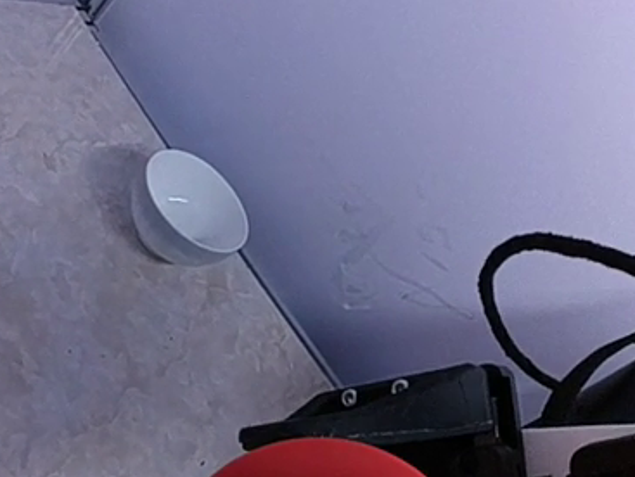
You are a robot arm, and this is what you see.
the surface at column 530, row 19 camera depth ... 0.572 metres
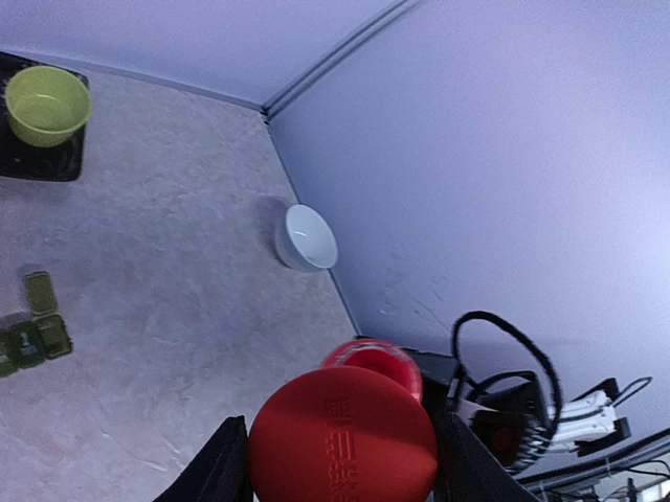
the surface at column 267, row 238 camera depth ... 0.617 metres
